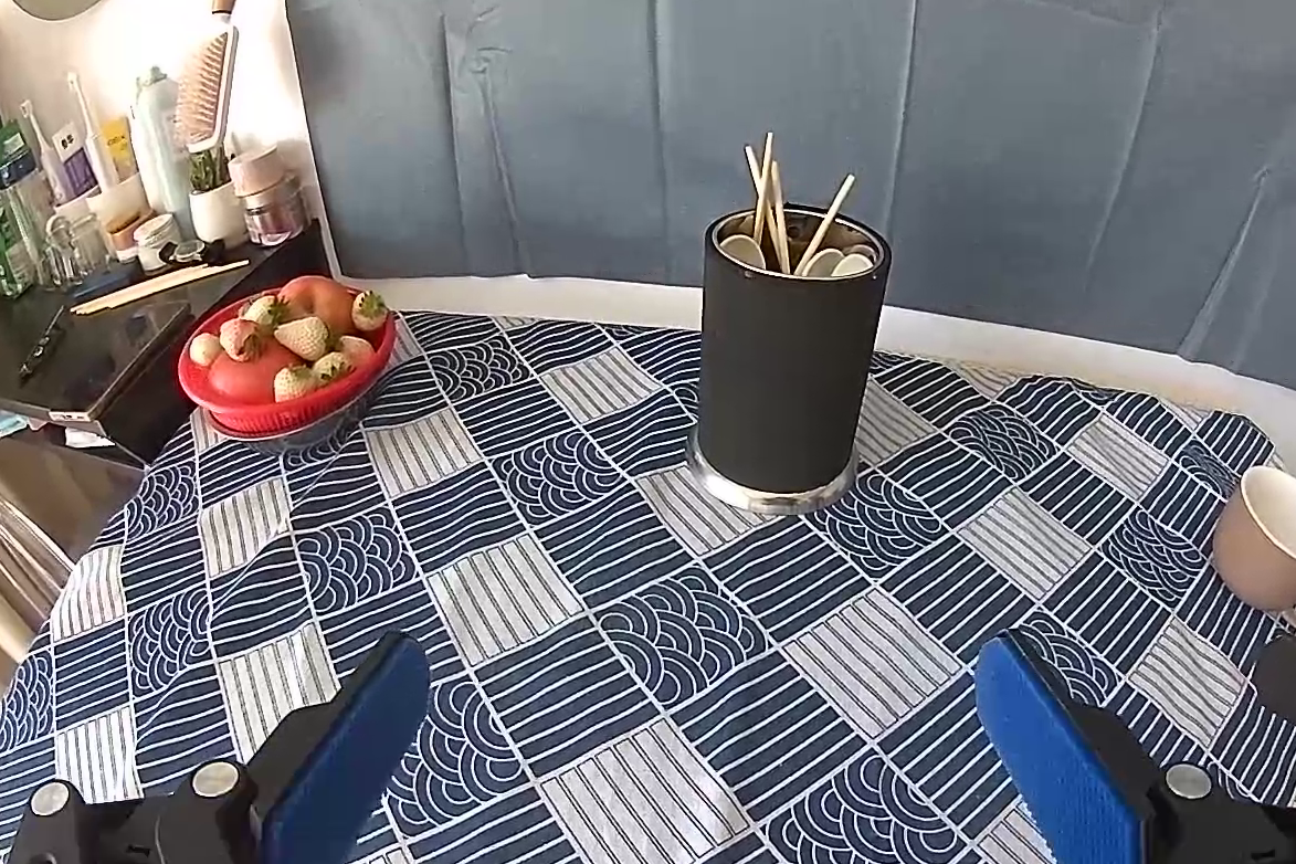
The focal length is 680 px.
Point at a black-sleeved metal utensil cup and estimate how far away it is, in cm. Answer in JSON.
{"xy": [783, 341], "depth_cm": 35.9}
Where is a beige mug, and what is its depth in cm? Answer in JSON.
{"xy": [1274, 546], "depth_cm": 32.0}
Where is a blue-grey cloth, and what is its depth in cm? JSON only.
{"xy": [703, 855], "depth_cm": 26.8}
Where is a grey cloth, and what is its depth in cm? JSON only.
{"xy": [1108, 22], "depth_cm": 39.8}
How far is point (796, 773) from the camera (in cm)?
30.1
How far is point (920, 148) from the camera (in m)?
0.51
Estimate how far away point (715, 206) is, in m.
0.58
